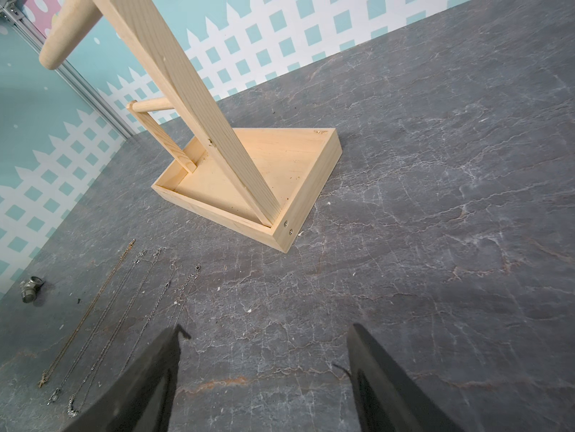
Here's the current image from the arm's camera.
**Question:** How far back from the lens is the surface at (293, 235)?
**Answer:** 10.8 inches.

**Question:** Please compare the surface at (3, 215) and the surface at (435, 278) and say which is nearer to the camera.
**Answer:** The surface at (435, 278).

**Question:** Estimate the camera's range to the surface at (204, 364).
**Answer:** 9.3 inches.

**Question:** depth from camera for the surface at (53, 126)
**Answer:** 24.8 inches.

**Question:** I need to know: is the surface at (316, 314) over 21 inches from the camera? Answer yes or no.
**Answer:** No.

